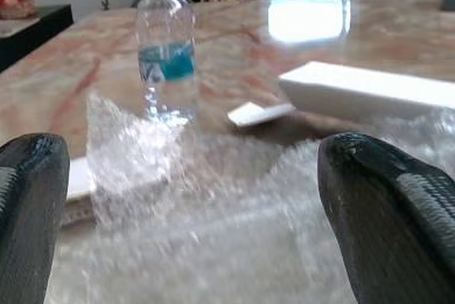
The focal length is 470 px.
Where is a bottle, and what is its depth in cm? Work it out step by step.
Pixel: (165, 19)
Edge pixels: (139, 47), (194, 44)
Size in pixels = √((194 - 139)² + (47 - 44)²) = 55 px
Real size ≈ 4.6 cm
Depth = focal length × real size / size in pixels = 470 × 4.6 / 55 = 39.3 cm
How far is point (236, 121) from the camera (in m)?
0.386
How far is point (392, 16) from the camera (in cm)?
70.5
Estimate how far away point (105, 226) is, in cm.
26.9
